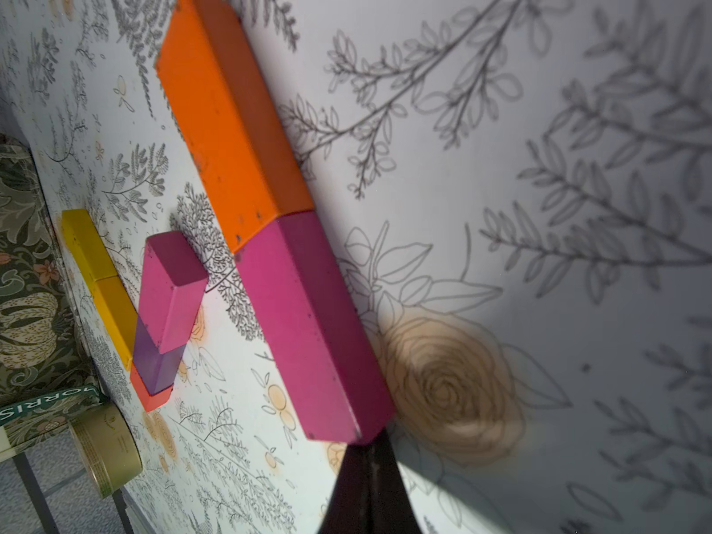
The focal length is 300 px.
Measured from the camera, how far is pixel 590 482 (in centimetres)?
5.9

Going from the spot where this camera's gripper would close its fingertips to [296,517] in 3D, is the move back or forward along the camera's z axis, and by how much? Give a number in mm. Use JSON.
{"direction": "forward", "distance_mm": 49}

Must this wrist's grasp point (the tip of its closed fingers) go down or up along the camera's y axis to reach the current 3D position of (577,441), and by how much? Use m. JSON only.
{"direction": "up", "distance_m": 0.018}

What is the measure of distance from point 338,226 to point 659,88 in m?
0.065

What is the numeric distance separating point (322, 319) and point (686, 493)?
76 millimetres

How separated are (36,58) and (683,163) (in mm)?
346

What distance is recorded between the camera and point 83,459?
34.8 cm

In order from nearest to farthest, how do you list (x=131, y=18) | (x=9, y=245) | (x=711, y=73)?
(x=711, y=73) < (x=131, y=18) < (x=9, y=245)

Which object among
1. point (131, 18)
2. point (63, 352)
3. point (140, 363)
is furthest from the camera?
point (63, 352)

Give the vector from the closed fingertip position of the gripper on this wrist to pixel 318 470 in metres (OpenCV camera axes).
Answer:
(-0.019, 0.026, 0.027)

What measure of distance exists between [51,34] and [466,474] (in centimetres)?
30.4

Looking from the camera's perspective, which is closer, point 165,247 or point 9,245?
point 165,247

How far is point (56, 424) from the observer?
39.7 cm

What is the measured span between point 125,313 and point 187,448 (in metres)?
0.105

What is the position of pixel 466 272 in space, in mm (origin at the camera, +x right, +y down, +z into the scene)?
(24, 1, 64)

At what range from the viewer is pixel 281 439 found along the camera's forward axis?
13.4 centimetres

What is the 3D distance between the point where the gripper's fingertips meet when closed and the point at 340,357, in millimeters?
34

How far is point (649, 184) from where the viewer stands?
44 mm

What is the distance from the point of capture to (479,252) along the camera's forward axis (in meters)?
0.062

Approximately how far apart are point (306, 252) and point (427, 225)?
3.2cm

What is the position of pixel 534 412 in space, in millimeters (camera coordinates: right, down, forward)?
(38, 29, 63)

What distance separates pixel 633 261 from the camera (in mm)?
47

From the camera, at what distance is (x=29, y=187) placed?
32.1 cm

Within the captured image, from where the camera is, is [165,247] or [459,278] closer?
[459,278]

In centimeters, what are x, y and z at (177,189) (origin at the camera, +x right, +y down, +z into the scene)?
(-8.1, -3.3, 13.8)

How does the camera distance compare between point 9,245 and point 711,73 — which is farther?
point 9,245

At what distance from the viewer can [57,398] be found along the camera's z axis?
372 mm
